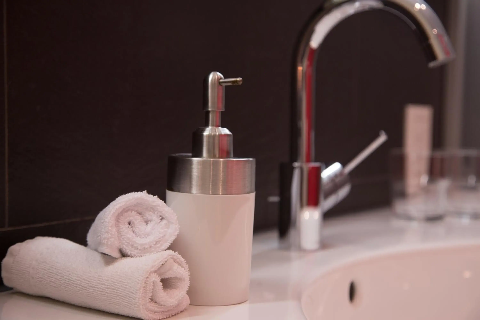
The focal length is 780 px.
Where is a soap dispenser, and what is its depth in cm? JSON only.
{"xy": [214, 206], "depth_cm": 62.4}
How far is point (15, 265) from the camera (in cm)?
64.8
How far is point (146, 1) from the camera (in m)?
0.798
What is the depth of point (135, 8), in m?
0.787
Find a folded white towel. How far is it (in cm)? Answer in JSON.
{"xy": [134, 227], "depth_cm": 61.4}
